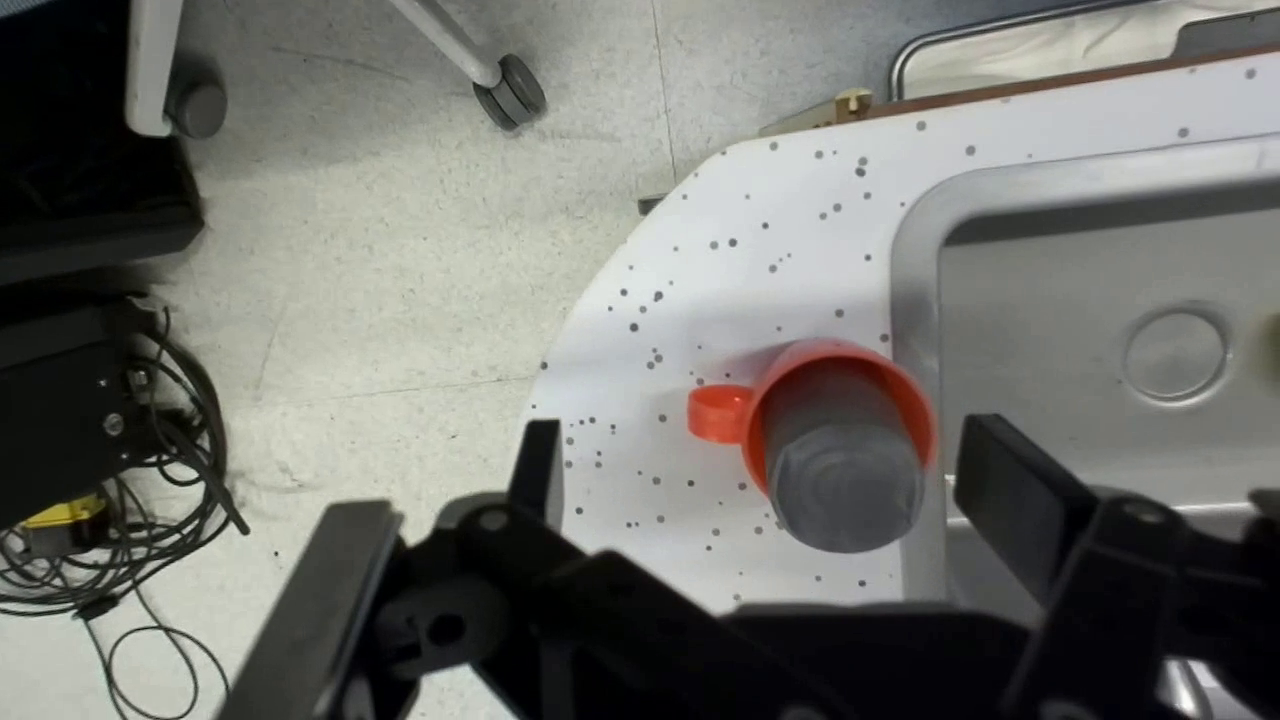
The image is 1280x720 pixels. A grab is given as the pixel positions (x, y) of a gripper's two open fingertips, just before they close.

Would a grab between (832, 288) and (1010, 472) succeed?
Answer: No

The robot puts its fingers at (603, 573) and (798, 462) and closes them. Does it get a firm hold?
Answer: No

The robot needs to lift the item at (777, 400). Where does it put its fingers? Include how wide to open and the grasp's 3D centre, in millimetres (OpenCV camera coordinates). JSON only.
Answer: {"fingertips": [[752, 551], [890, 306]], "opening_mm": 90, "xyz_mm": [55, 23, 225]}

